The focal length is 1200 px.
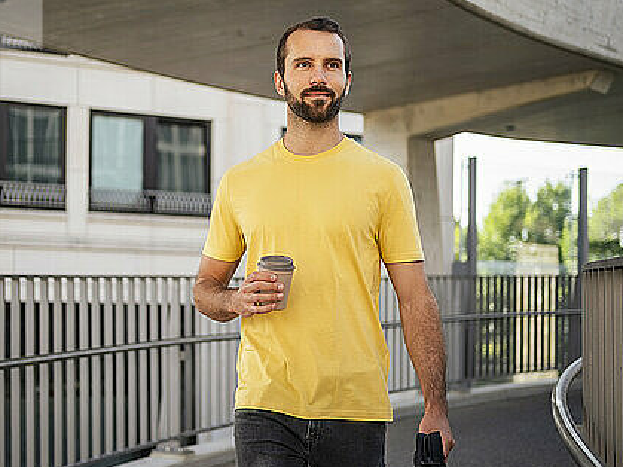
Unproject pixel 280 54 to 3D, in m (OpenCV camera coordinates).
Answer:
(-0.09, -0.53, 3.55)

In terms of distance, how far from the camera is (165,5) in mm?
10767

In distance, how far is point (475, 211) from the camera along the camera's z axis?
19.2m

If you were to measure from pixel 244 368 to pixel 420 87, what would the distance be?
1221 centimetres

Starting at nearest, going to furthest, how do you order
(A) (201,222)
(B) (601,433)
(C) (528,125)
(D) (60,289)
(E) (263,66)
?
(B) (601,433)
(D) (60,289)
(E) (263,66)
(C) (528,125)
(A) (201,222)

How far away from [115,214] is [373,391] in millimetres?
26334

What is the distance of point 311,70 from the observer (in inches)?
135

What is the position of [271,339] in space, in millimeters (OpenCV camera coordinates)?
(-115, 304, 3433)

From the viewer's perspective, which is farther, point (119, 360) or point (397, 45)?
point (397, 45)

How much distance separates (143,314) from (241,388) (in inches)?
231

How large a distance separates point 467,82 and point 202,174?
635 inches

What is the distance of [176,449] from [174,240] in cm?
2039

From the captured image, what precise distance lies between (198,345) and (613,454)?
5.83m

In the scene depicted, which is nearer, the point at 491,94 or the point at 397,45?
the point at 397,45

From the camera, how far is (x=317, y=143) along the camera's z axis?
3541mm

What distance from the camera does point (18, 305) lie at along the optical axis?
25.6ft

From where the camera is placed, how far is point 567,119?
700 inches

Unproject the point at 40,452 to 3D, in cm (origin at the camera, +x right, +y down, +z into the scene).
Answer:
(-177, 143, 779)

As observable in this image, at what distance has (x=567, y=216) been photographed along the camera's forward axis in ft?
68.3

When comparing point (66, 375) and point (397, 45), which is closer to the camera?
point (66, 375)

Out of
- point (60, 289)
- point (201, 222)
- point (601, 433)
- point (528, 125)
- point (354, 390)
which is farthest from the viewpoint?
point (201, 222)

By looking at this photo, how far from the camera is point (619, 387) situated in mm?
4756

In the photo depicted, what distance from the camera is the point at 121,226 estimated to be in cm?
2931
